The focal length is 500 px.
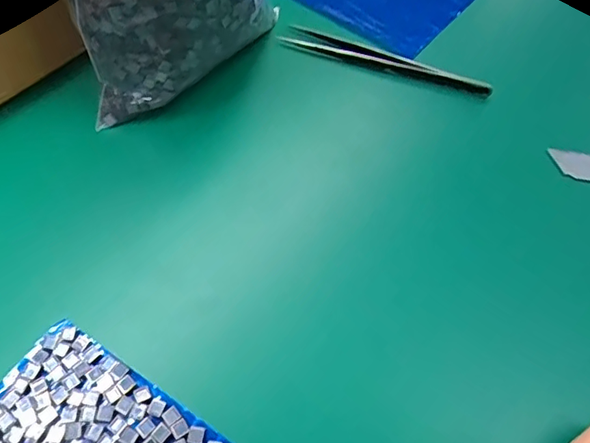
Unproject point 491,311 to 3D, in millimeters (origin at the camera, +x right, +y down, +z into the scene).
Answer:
(185, 84, 472)

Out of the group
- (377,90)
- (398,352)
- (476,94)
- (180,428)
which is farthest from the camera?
(398,352)

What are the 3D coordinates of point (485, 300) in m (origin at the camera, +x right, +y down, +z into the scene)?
(0.178, 0.074, 0.471)

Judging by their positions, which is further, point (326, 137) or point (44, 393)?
point (326, 137)

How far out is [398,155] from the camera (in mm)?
407

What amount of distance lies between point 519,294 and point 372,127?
0.198 m

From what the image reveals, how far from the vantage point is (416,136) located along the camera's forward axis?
1.228 feet

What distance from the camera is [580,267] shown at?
36.5cm

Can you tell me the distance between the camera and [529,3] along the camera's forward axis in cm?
51.6

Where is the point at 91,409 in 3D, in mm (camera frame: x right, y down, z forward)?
(-82, 76, 203)

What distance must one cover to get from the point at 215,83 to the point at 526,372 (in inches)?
15.49

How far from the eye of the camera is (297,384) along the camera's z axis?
2.163 feet

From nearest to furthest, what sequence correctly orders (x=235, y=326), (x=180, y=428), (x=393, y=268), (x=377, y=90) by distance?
1. (x=180, y=428)
2. (x=377, y=90)
3. (x=393, y=268)
4. (x=235, y=326)

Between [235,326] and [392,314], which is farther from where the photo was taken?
[235,326]

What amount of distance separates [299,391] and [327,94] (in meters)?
0.440

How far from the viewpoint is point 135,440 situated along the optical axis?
0.197 m

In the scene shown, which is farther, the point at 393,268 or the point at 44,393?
the point at 393,268

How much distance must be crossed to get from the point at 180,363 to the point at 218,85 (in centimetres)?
44.8

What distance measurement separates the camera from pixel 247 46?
315mm

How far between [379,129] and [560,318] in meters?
0.224

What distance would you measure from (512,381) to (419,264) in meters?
0.147

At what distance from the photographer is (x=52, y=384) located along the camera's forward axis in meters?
0.209

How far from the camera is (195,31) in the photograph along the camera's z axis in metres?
0.256
